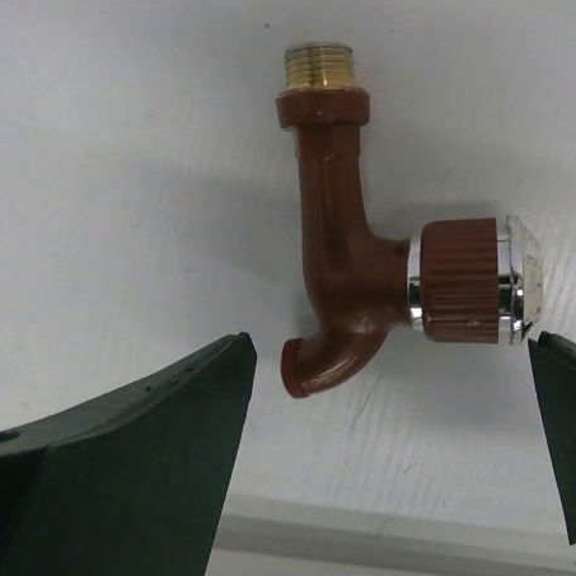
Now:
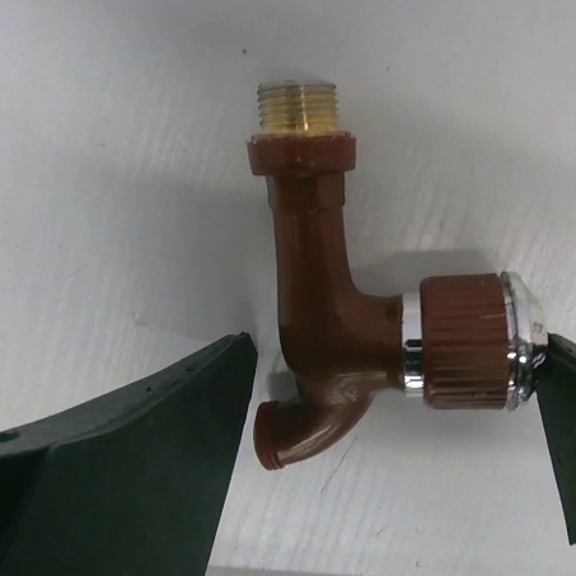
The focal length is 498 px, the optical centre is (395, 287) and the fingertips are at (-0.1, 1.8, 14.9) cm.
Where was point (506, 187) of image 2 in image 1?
[507, 137]
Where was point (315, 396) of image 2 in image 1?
[336, 328]
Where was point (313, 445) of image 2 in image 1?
[335, 374]
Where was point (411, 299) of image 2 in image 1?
[416, 240]
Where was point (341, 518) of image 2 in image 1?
[370, 454]
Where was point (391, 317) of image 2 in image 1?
[399, 255]
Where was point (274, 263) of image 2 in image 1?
[299, 208]
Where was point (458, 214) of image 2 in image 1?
[463, 167]
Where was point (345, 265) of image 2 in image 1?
[360, 209]
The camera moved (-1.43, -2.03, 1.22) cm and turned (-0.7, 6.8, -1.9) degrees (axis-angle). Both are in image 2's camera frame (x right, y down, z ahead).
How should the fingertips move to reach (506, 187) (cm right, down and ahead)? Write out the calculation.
Match in image 1: (507, 137)
Lens distortion: small
Corrected for the turn = (507, 137) rotated by (0.7, -6.8, 1.9) degrees = (451, 136)
Shift in x = 451 - 506 = -55 px
Pixels from centre = 451 - 395 = 56 px
Depth = (focal length * move right - pixels from centre * move ahead) / shift = (498 * (-1.43) - 56 * 1.22) / (-55) = (-712.14 - 68.32) / (-55) = -780.46 / (-55) = 14.2 cm
Right of the camera = (x - centre x) * depth / focal length = (506 - 395) * 14.2 / 498 = 3.2 cm
Down from the camera = (y - centre y) * depth / focal length = (187 - 287) * 14.2 / 498 = -2.9 cm
Offset = (right, down, depth) - fingertips = (3.2, -2.9, 14.2) - (-0.1, 1.8, 14.9) = (3.3, -4.7, -0.7) cm
Between the fingers? no
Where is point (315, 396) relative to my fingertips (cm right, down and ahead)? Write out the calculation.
Match in image 1: (336, 328)
Lens distortion: small
Corrected for the turn = (336, 328) rotated by (0.7, -6.8, 1.9) degrees = (274, 320)
Shift in y = 320 - 396 = -76 px
Pixels from centre = 320 - 287 = 33 px
Depth = (focal length * move down - pixels from centre * move ahead) / shift = (498 * (-2.03) - 33 * 1.22) / (-76) = (-1010.94 - 40.26) / (-76) = -1051.2 / (-76) = 13.8 cm
Right of the camera = (x - centre x) * depth / focal length = (315 - 395) * 13.8 / 498 = -2.2 cm
Down from the camera = (y - centre y) * depth / focal length = (396 - 287) * 13.8 / 498 = 3.0 cm
Offset = (right, down, depth) - fingertips = (-2.2, 3.0, 13.8) - (-0.1, 1.8, 14.9) = (-2.1, 1.2, -1.1) cm
Between the fingers? maybe
